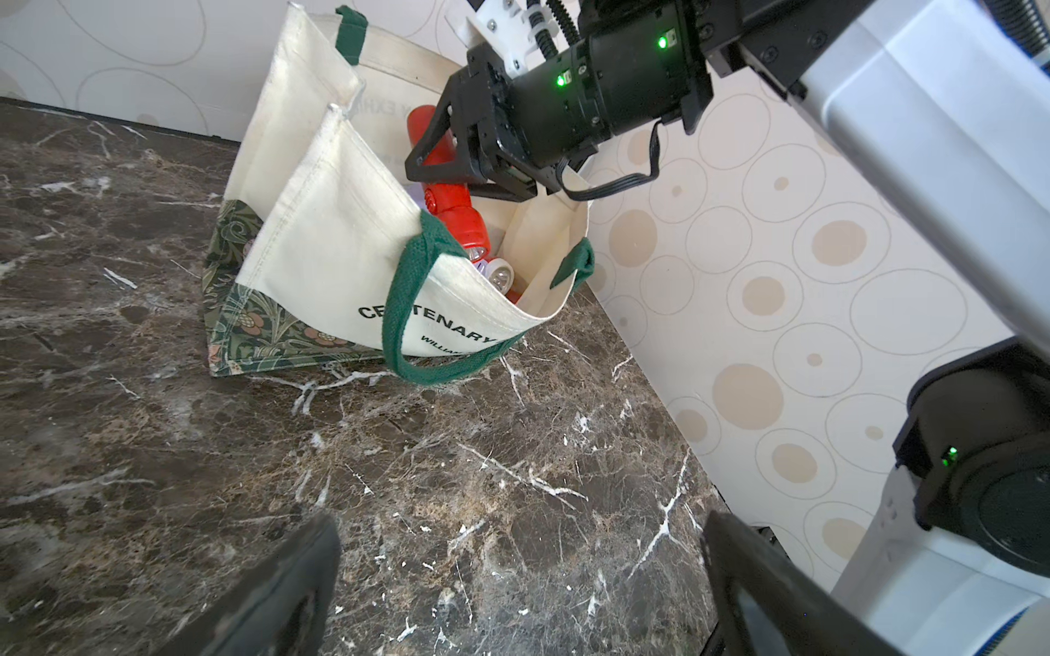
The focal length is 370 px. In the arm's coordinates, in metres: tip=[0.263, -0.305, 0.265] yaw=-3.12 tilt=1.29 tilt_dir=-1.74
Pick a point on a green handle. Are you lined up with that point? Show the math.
Green handle: at (432, 244)
Where the gripper would land if lowered straight down: (315, 640)
Offset right in the picture ≈ -0.033 m, after correcting for the viewing angle (in raw pixels, the point is right of the landing spot)
Offset up in the picture ≈ 0.141 m
Picture right, in the arm's axes = (cos(yaw), sin(yaw)) = (cos(-3.12), sin(-3.12)) = (-1.000, -0.022)
Picture up, in the arm's axes = (-sin(yaw), cos(yaw)) = (0.022, -1.000)
Move = offset right × picture right + offset up × picture up = -0.033 × (-1.000, -0.022) + 0.141 × (0.022, -1.000) = (0.036, -0.140) m
New position = tip + move = (0.263, -0.305) + (0.036, -0.140) = (0.299, -0.445) m
Distance to move = √(0.036² + (-0.140)²) = 0.145 m
Lined up (within 0.02 m)? 0.145 ≥ 0.02, so no
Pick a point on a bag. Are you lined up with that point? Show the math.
Bag: at (340, 276)
Where the gripper would land if lowered straight down: (315, 640)
Offset right in the picture ≈ -0.072 m, after correcting for the viewing angle (in raw pixels, the point is right of the landing spot)
Offset up in the picture ≈ 0.161 m
Picture right, in the arm's axes = (cos(yaw), sin(yaw)) = (cos(-3.12), sin(-3.12)) = (-1.000, -0.022)
Picture up, in the arm's axes = (-sin(yaw), cos(yaw)) = (0.022, -1.000)
Move = offset right × picture right + offset up × picture up = -0.072 × (-1.000, -0.022) + 0.161 × (0.022, -1.000) = (0.076, -0.159) m
New position = tip + move = (0.263, -0.305) + (0.076, -0.159) = (0.339, -0.464) m
Distance to move = √(0.076² + (-0.159)²) = 0.176 m
Lined up (within 0.02 m)? 0.176 ≥ 0.02, so no
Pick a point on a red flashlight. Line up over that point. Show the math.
Red flashlight: at (446, 199)
Where the gripper would land if lowered straight down: (315, 640)
Offset right in the picture ≈ -0.026 m, after correcting for the viewing angle (in raw pixels, the point is right of the landing spot)
Offset up in the picture ≈ 0.242 m
Picture right, in the arm's axes = (cos(yaw), sin(yaw)) = (cos(-3.12), sin(-3.12)) = (-1.000, -0.022)
Picture up, in the arm's axes = (-sin(yaw), cos(yaw)) = (0.022, -1.000)
Move = offset right × picture right + offset up × picture up = -0.026 × (-1.000, -0.022) + 0.242 × (0.022, -1.000) = (0.031, -0.241) m
New position = tip + move = (0.263, -0.305) + (0.031, -0.241) = (0.294, -0.546) m
Distance to move = √(0.031² + (-0.241)²) = 0.243 m
Lined up before moving (within 0.02 m)? 0.243 ≥ 0.02, so no
